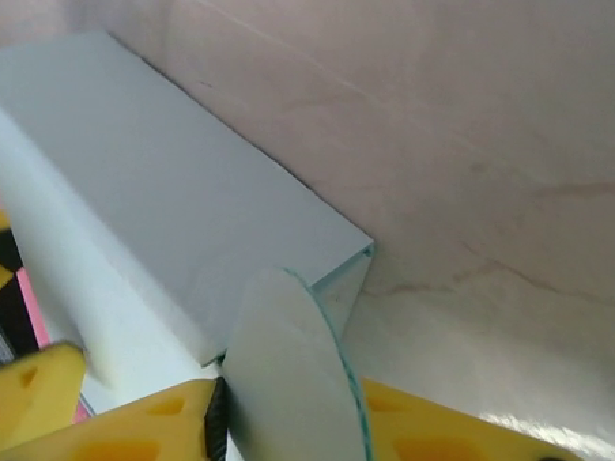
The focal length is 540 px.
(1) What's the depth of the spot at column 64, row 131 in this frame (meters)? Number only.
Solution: 0.11
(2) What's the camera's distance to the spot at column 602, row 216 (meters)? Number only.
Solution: 0.07
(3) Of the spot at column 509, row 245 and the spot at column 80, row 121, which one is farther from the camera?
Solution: spot at column 80, row 121
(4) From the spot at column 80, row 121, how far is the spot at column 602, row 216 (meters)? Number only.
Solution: 0.10
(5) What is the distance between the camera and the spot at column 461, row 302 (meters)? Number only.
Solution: 0.10
